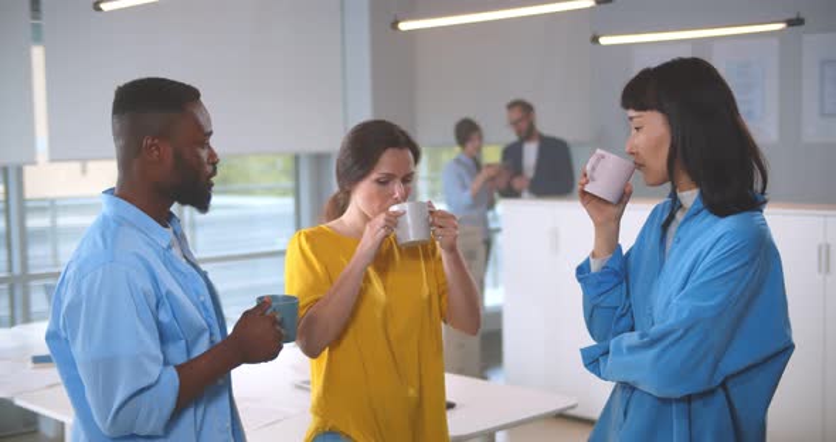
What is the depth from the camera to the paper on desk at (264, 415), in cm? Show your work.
Edge pixels: (242, 423), (299, 409)
Actual size parallel to the image plane ~ 16.1 cm
Size in the image = sqrt((299 - 242)**2 + (423 - 409)**2) = 59 px
Focal length ~ 950 px
Distance from the camera = focal length * actual size / size in the image = 950 * 16.1 / 59 = 259.2 cm
